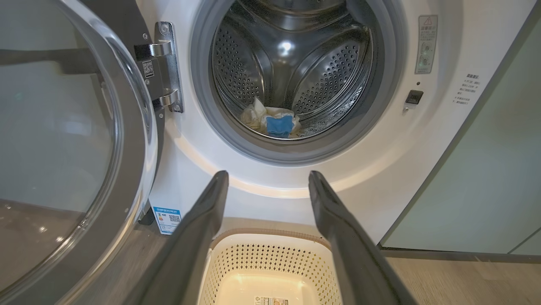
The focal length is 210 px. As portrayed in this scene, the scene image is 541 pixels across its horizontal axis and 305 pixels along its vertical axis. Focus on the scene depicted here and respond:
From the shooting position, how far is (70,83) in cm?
19.4

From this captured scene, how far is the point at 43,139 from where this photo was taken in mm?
190

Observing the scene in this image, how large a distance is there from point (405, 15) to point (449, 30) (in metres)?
0.063

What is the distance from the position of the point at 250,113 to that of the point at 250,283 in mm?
430

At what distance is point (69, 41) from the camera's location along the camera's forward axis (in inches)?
6.95

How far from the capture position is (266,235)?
1.561 feet

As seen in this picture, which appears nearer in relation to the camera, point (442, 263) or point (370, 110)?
point (370, 110)

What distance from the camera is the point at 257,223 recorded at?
51.1 centimetres

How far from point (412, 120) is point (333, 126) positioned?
134mm

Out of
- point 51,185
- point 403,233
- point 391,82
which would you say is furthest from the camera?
point 403,233

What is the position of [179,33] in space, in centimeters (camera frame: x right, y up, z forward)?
(-12.9, 16.3, 29.2)

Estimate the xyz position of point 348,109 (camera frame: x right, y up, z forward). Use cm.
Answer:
(15.2, 7.4, 40.3)

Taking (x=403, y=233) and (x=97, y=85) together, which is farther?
(x=403, y=233)

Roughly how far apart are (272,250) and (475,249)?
22.14 inches

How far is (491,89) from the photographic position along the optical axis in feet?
0.964

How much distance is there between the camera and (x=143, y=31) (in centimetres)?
25.1

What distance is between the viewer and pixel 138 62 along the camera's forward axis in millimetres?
251

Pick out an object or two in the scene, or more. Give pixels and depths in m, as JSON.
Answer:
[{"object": "washing machine", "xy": [380, 161], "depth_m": 0.391}, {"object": "clothes", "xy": [272, 121], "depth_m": 0.525}, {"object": "cream basket", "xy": [271, 262], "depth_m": 0.518}]
